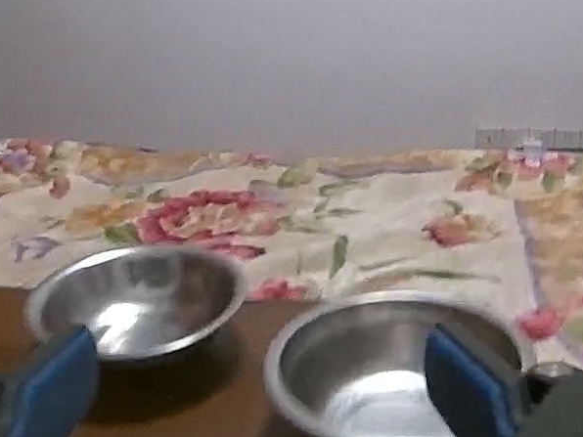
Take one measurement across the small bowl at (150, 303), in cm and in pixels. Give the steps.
True span ≈ 12.6 cm
Edge pixels: (26, 321), (246, 288)
Span in pixels = √((246 - 26)² + (321 - 288)²) = 222 px
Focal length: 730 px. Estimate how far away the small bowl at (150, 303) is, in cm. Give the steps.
Depth = focal length · true span / span in pixels = 730 · 12.6 / 222 = 41.4 cm
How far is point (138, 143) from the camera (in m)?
2.291
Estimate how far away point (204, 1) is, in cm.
210.6
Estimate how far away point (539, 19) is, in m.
1.938
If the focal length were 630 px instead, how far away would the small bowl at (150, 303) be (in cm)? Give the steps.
Depth = focal length · true span / span in pixels = 630 · 12.6 / 222 = 35.8 cm
